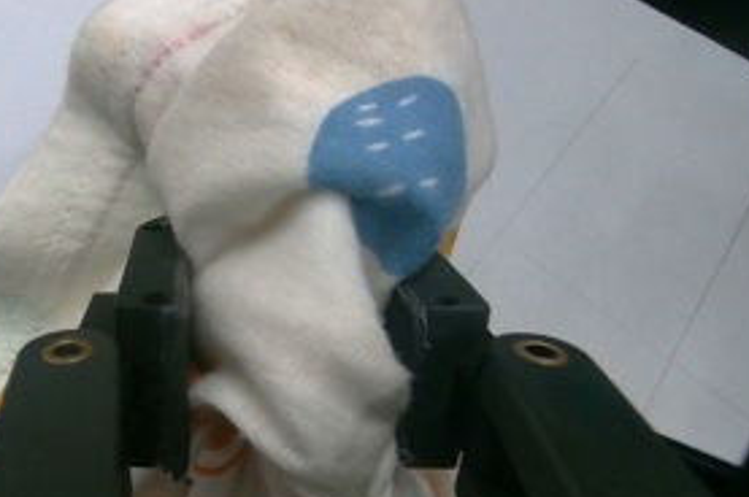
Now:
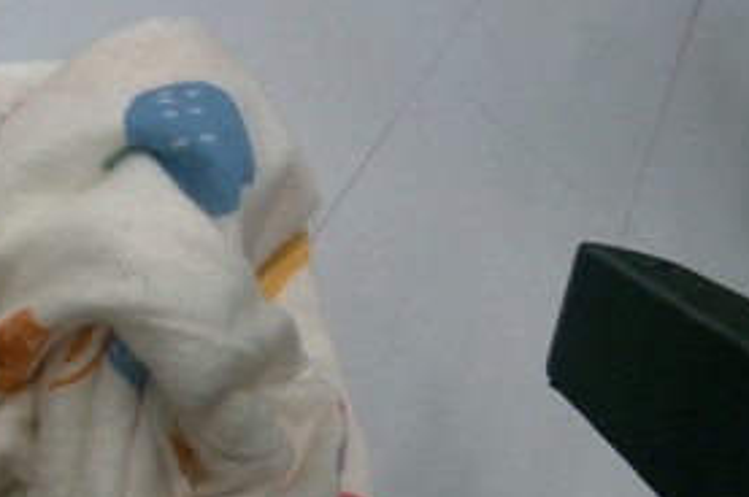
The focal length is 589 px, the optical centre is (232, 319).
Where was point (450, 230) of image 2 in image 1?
hidden
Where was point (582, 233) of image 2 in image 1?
[624, 366]
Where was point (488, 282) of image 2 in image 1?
hidden
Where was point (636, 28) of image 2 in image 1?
[702, 185]
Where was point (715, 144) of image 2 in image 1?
out of view
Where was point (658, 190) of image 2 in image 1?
[708, 329]
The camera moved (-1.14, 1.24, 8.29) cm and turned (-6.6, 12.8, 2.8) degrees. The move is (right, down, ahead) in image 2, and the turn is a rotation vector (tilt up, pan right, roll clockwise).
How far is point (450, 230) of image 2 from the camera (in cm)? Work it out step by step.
Same point in image 1: hidden, so can't triangulate
Estimated depth ≈ 18.3 cm
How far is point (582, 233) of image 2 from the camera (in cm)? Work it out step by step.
Same point in image 1: (624, 366)
Lens distortion: small
Without the rotation = (624, 366) rotated by (6.6, -12.8, -2.8) degrees = (456, 282)
Parallax in x = 456 - 582 = -126 px
Pixels from centre = 456 - 232 = 224 px
Depth = (focal length * move right - pixels from centre * move ahead) / parallax = (589 * (-1.14) - 224 * 8.29) / (-126) = (-671.46 - 1856.96) / (-126) = -2528.42 / (-126) = 20.1 cm
